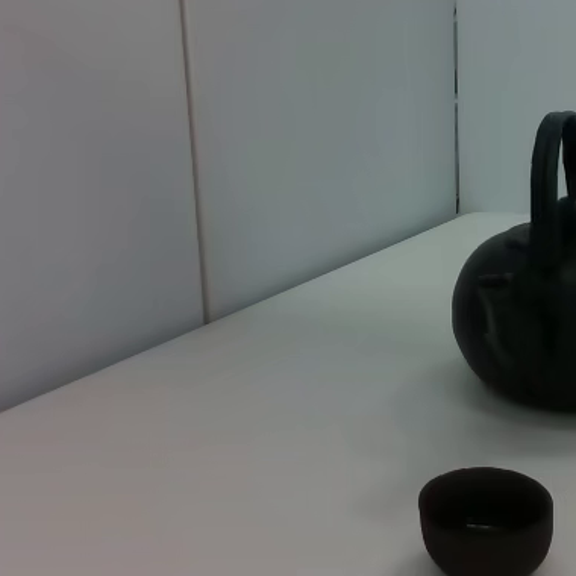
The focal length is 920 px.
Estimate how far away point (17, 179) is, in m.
0.524
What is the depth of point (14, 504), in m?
0.426
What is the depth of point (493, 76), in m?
0.950
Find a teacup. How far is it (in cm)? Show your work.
Position in the image: (487, 514)
Endpoints: (420, 521), (552, 521)
Apparent size = 552 − 420 = 132 px
True size ≈ 4.9 cm
Distance from the camera = focal length × true size ÷ apparent size = 920 × 4.9 ÷ 132 = 34.2 cm
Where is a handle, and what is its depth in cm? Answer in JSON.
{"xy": [552, 150], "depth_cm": 47.9}
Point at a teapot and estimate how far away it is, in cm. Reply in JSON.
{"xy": [575, 320], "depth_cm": 45.7}
